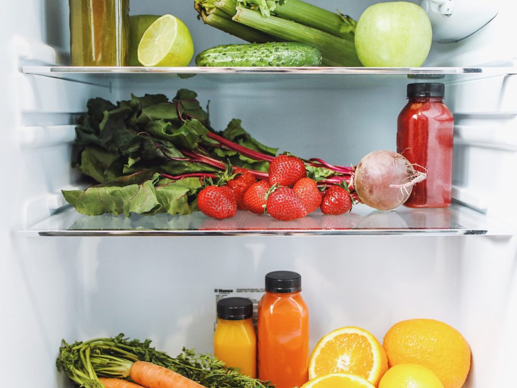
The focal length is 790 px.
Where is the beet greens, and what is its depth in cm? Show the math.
Pixel: (164, 155)
Edge pixels: (79, 155), (352, 167)
Size in the image = √((352 - 79)² + (167 - 155)²) = 273 px
Actual size ≈ 30.6 cm
Distance from the camera = focal length × actual size / size in the image = 790 × 30.6 / 273 = 88.5 cm
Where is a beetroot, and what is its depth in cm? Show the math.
Pixel: (385, 179)
Edge pixels: (353, 184), (425, 174)
Size in the image = √((425 - 353)² + (184 - 174)²) = 73 px
Actual size ≈ 7.5 cm
Distance from the camera = focal length × actual size / size in the image = 790 × 7.5 / 73 = 81.2 cm
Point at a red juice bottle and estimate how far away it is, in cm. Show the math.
Pixel: (427, 144)
Edge pixels: (422, 84), (432, 207)
Size in the image = √((432 - 422)² + (207 - 84)²) = 123 px
Actual size ≈ 13.5 cm
Distance from the camera = focal length × actual size / size in the image = 790 × 13.5 / 123 = 86.7 cm
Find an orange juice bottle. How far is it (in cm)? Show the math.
Pixel: (236, 335)
Edge pixels: (230, 297), (243, 374)
Size in the image = √((243 - 230)² + (374 - 297)²) = 78 px
Actual size ≈ 8.8 cm
Distance from the camera = focal length × actual size / size in the image = 790 × 8.8 / 78 = 89.1 cm
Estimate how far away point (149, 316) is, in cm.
97.0
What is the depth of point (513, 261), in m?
0.808
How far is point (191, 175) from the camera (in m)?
0.879
